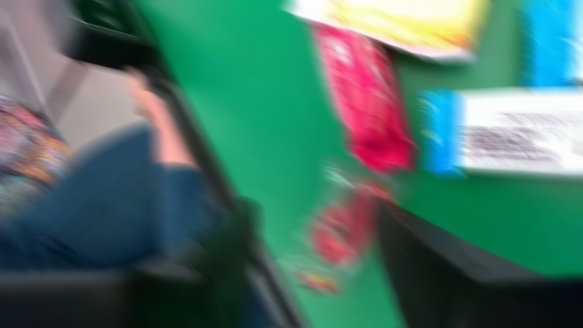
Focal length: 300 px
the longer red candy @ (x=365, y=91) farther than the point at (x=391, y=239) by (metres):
0.034
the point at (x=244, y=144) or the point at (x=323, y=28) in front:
point at (x=323, y=28)
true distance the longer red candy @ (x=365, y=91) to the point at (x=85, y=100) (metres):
1.815
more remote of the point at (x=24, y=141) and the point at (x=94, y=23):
point at (x=24, y=141)
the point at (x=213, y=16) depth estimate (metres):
0.182
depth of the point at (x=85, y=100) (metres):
1.529
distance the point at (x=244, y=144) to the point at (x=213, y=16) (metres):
0.083
